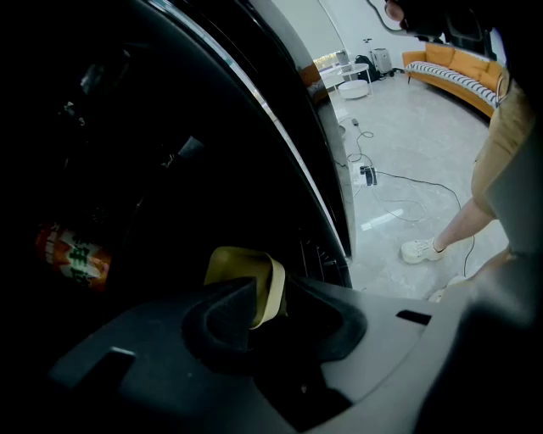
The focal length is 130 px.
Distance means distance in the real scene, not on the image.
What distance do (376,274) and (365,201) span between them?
20.84 inches

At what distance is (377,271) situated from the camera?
0.614m

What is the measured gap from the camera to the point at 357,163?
1006 millimetres

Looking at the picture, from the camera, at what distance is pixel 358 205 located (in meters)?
0.869

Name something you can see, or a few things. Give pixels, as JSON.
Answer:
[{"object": "orange can", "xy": [73, 253]}, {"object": "pale yellow container", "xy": [241, 272]}]

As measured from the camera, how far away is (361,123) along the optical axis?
115.5cm

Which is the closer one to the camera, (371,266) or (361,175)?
(371,266)

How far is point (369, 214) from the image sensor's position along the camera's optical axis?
794 mm

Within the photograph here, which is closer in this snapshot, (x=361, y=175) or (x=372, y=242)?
(x=372, y=242)

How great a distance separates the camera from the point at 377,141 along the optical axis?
0.953 m

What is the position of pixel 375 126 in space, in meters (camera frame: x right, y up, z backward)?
(1.182, 0.988, -1.030)

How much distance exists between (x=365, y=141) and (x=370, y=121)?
41.9cm

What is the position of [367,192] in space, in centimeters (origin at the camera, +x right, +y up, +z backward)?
(76.7, 17.2, -86.0)

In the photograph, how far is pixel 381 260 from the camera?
627mm

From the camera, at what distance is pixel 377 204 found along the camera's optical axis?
786 mm

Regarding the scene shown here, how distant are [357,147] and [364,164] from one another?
0.856 ft

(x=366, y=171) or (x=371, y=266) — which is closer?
(x=371, y=266)

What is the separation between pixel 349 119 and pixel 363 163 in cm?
80.8
